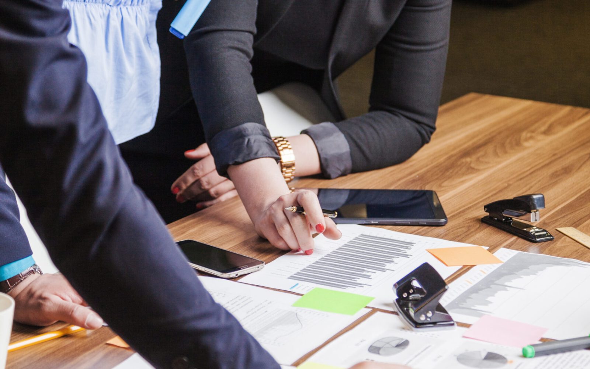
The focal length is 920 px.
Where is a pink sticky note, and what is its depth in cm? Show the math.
Pixel: (504, 332)
Opposite edges: (467, 329), (542, 335)
Size in the image = √((542 − 467)² + (335 − 329)²) = 75 px
Real size ≈ 7.7 cm
Depth = focal length × real size / size in the image = 920 × 7.7 / 75 = 94.5 cm
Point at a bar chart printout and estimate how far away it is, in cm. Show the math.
Pixel: (354, 263)
Opposite edges: (239, 281), (469, 245)
Size in the image = √((469 − 239)² + (281 − 245)²) = 233 px
Real size ≈ 27.9 cm
Depth = focal length × real size / size in the image = 920 × 27.9 / 233 = 110.2 cm
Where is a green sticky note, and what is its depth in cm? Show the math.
Pixel: (333, 301)
Opposite edges: (295, 301), (372, 300)
Size in the image = √((372 − 295)² + (301 − 300)²) = 77 px
Real size ≈ 8.4 cm
Depth = focal length × real size / size in the image = 920 × 8.4 / 77 = 100.4 cm
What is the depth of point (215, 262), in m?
1.099
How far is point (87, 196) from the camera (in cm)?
70.9
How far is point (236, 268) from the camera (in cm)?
107.6
